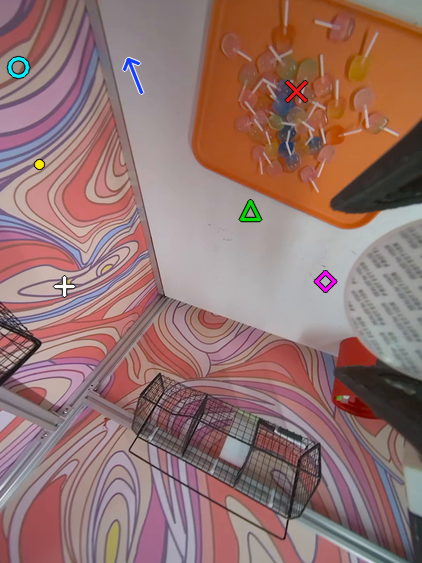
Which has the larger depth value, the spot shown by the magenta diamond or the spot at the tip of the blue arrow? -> the spot shown by the magenta diamond
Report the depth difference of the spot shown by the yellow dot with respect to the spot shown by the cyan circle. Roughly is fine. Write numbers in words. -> sixty-three millimetres
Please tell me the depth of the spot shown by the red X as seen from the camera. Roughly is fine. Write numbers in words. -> three hundred eighteen millimetres
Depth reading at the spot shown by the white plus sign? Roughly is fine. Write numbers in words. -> five hundred seventeen millimetres
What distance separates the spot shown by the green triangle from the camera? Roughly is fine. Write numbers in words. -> four hundred seventy-one millimetres
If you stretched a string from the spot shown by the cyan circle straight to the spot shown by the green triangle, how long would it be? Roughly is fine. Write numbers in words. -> three hundred eighty-three millimetres
